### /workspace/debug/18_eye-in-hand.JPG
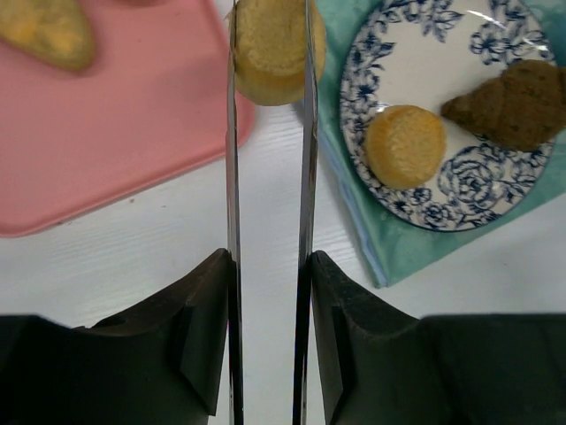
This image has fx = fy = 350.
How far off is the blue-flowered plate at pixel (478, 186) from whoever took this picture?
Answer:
Depth: 0.319 metres.
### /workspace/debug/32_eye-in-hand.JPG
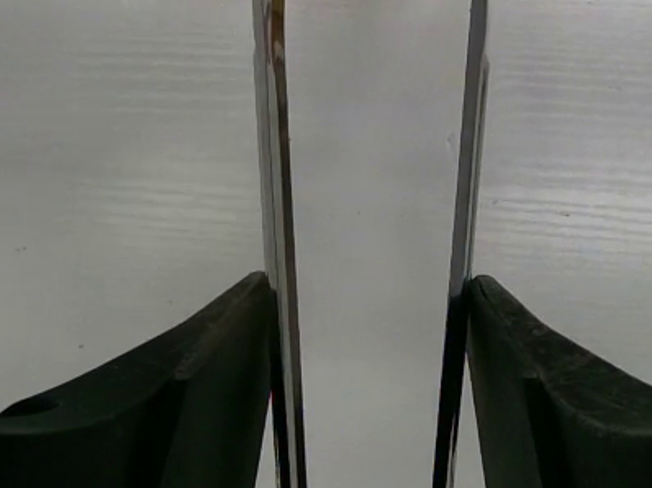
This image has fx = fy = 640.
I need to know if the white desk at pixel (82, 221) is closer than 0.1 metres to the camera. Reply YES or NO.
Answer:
NO.
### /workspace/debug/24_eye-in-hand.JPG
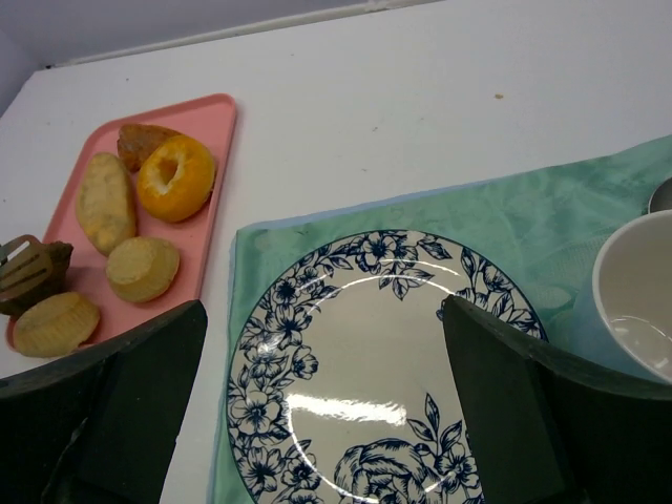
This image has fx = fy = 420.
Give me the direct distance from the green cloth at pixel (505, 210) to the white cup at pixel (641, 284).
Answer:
About 0.111 metres, straight-line.
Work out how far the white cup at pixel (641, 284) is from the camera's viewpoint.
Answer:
Roughly 0.223 metres.
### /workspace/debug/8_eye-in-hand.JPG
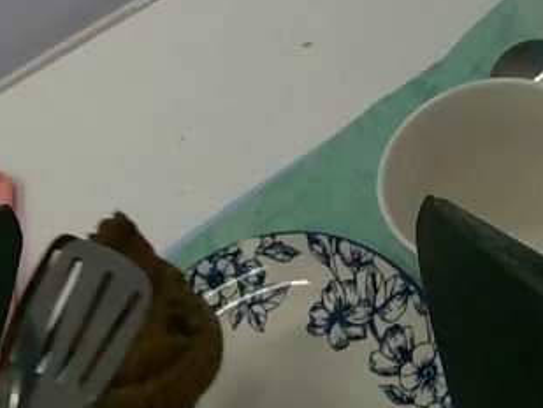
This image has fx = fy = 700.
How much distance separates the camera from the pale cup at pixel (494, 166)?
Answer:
Close to 0.305 metres.
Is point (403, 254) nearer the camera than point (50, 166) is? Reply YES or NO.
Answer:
YES.
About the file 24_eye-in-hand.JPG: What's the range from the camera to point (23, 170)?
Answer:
The camera is 0.568 metres from point (23, 170).
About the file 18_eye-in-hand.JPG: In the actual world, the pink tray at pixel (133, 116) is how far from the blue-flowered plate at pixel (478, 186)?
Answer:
Somewhere around 0.303 metres.
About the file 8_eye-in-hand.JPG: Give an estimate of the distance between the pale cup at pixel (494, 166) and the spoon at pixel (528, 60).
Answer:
Roughly 0.093 metres in a straight line.
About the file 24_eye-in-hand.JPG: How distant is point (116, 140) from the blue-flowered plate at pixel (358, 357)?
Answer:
About 0.440 metres apart.
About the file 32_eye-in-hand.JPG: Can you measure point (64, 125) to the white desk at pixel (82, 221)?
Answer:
Close to 0.036 metres.
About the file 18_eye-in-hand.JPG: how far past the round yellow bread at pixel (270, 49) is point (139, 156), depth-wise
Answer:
It's 0.115 metres farther away.
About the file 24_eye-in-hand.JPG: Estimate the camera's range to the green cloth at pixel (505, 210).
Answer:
Somewhere near 0.316 metres.
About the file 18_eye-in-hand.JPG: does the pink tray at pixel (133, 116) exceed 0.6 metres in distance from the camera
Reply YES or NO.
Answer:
NO.
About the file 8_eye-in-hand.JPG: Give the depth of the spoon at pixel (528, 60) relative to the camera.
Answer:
The spoon at pixel (528, 60) sits about 0.366 metres away.
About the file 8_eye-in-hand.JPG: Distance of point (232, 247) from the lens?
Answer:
I'd say 0.402 metres.
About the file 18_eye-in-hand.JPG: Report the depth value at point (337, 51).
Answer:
Its depth is about 0.273 metres.
